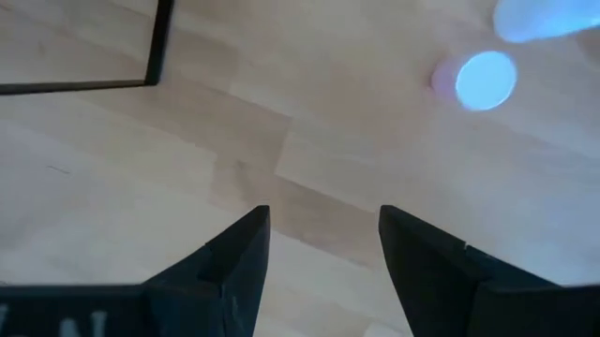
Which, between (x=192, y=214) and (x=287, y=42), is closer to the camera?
(x=287, y=42)

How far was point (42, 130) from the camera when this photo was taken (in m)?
0.277

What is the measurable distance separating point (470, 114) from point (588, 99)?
2.71 inches

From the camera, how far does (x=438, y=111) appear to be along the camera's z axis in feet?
0.688

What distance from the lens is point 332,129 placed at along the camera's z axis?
22.7cm

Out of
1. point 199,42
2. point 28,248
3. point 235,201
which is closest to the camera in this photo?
point 199,42

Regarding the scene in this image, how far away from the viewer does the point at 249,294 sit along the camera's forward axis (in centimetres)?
7.6

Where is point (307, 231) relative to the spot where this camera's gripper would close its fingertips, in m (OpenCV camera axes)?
(-0.003, 0.037, 0.146)

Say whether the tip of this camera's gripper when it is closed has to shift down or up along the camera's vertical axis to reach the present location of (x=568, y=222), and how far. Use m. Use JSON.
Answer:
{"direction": "down", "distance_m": 0.022}

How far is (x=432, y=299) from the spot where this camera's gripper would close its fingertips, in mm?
44

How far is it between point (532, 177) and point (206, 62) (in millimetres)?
250

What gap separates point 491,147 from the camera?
21.0 centimetres

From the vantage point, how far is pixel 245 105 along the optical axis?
0.235m

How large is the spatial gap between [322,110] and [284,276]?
0.497 feet

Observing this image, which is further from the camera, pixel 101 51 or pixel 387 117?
pixel 101 51

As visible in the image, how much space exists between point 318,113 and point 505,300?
18.6 cm

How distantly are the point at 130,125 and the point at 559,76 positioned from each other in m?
0.318

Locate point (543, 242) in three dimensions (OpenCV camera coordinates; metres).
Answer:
(0.180, 0.057, 0.222)

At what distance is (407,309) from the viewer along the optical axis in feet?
0.286

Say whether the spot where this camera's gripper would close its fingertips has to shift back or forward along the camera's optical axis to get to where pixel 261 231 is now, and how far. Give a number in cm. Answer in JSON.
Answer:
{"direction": "back", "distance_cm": 2.5}

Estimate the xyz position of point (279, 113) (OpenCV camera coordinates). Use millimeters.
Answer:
(-15, -40, 231)

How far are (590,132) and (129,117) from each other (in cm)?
34.0

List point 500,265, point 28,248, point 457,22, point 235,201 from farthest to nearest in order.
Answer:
point 28,248 > point 235,201 > point 457,22 > point 500,265

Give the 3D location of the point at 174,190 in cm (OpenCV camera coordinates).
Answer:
(-11.0, 2.2, 26.8)

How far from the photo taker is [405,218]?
0.300 feet

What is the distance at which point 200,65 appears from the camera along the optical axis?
23.2 cm

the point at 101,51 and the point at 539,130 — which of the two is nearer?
the point at 539,130
